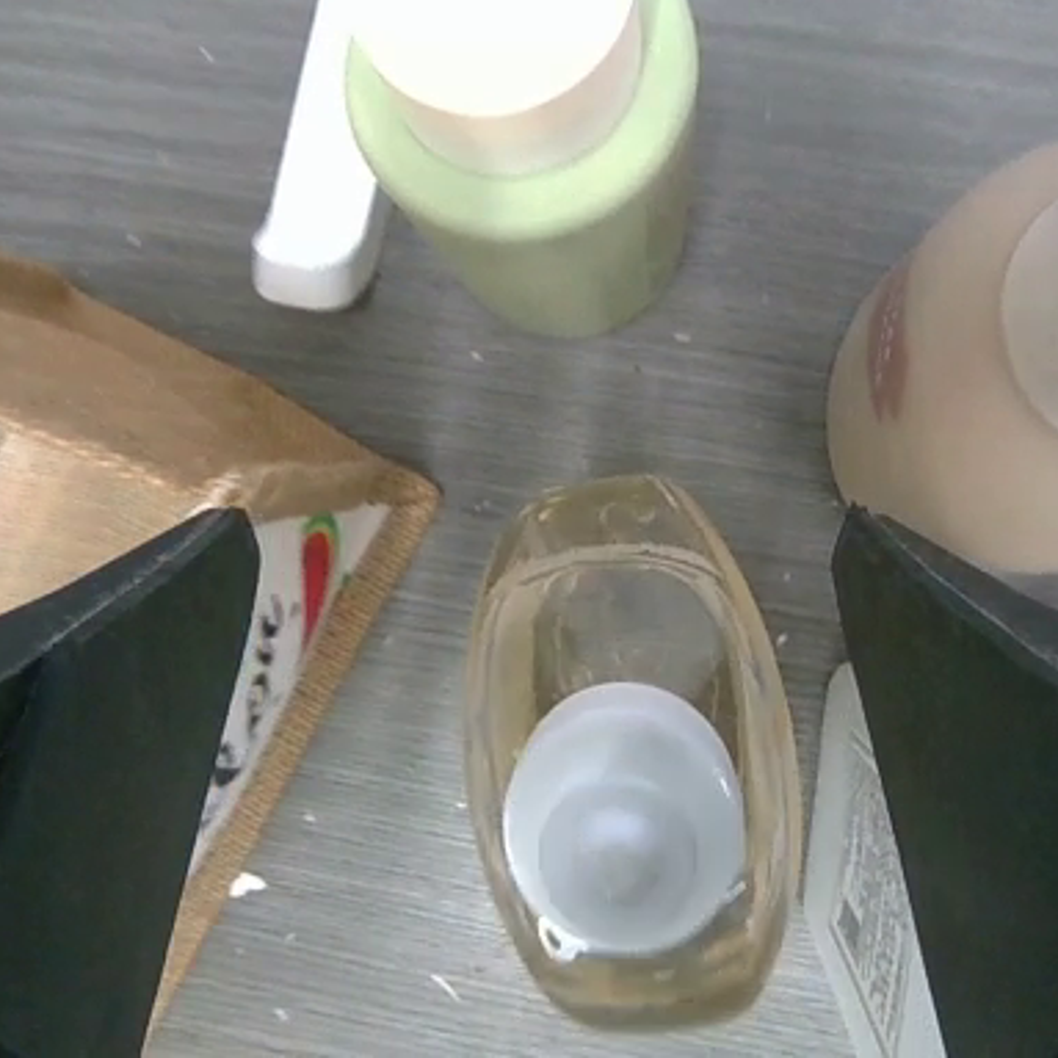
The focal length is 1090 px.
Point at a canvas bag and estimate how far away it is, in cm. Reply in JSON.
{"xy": [125, 435], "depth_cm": 19.1}
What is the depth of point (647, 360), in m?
0.318
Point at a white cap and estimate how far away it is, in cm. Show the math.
Position in the image: (622, 802)
Edges: (624, 683), (624, 954)
Span in the image = 954 - 683 = 271 px
Physical span ≈ 3.2 cm
Depth = focal length * physical span / span in the image = 1090 * 3.2 / 271 = 12.9 cm
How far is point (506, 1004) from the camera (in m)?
0.302
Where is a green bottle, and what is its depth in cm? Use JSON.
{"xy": [526, 56], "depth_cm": 16.8}
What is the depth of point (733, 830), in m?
0.137
